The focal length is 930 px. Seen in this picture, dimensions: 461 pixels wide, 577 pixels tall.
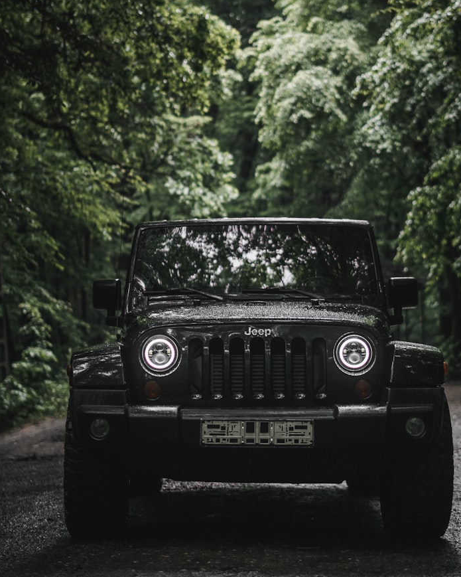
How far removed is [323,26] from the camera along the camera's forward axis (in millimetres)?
23231

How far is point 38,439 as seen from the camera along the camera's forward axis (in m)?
12.5

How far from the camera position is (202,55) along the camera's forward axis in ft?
45.3

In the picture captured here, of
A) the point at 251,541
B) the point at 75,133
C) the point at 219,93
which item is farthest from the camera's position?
the point at 219,93

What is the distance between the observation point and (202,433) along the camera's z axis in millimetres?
5068

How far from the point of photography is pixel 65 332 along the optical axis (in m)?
23.6

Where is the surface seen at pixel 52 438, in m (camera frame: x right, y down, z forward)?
(-2.33, 1.97, 12.34)

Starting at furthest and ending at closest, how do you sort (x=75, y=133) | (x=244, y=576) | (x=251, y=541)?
(x=75, y=133) → (x=251, y=541) → (x=244, y=576)

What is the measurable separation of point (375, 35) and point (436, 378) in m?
19.9

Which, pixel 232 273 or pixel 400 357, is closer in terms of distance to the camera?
pixel 400 357

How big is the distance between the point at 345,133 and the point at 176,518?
1866 cm

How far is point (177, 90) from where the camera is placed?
14316mm

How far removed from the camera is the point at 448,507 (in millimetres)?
5200

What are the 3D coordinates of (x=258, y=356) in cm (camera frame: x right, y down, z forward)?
(16, 38, 522)

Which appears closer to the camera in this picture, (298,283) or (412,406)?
(412,406)

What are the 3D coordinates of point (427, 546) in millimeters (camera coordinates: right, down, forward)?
(1105, 1442, 5209)

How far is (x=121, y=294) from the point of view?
6631 mm

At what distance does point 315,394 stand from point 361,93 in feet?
53.9

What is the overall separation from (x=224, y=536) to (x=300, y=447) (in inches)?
31.9

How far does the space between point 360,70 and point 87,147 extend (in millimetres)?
8385

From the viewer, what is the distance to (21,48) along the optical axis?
11289 millimetres

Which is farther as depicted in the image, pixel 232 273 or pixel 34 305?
pixel 34 305

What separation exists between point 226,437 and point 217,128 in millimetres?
24474
